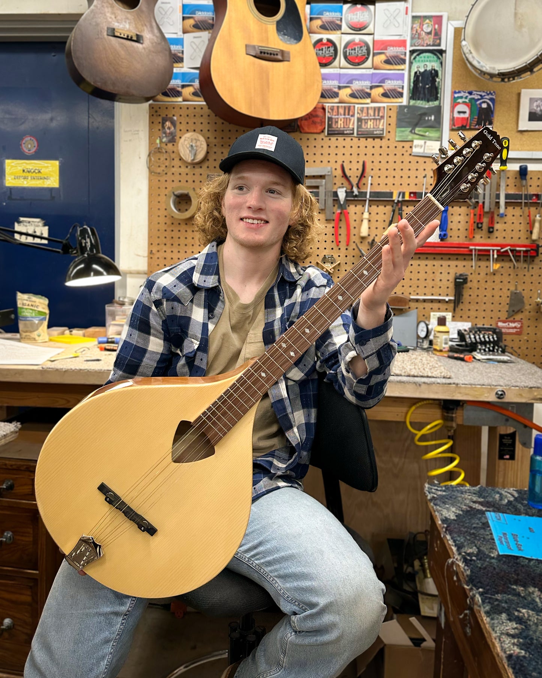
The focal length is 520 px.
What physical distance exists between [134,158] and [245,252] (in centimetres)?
120

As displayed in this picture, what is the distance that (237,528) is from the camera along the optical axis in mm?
1036

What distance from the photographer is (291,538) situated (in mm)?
1071

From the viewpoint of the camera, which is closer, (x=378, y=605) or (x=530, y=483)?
(x=378, y=605)

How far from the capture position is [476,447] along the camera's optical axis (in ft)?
6.71

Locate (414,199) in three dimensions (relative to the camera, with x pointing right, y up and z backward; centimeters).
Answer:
(60, 58, -216)

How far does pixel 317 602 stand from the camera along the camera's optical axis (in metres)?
0.99

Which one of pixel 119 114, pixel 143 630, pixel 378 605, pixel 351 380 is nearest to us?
pixel 378 605

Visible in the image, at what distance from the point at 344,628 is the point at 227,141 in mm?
1866

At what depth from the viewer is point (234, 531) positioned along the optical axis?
1035mm

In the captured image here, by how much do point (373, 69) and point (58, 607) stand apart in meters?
2.18

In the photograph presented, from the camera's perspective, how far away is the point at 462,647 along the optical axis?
1.01 m

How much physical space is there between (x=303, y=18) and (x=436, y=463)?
1940mm

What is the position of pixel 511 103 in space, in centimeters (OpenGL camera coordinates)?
(99, 97, -213)

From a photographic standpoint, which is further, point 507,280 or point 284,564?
point 507,280

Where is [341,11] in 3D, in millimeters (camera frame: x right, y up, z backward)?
(291, 1352, -2139)

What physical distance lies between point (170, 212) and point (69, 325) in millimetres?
814

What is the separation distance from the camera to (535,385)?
156 cm

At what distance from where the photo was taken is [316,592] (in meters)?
0.99

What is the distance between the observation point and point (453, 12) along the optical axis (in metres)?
2.13

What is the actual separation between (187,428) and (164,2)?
195 cm

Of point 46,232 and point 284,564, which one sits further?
point 46,232

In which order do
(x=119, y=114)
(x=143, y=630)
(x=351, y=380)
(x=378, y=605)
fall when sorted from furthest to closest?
(x=119, y=114) > (x=143, y=630) > (x=351, y=380) > (x=378, y=605)
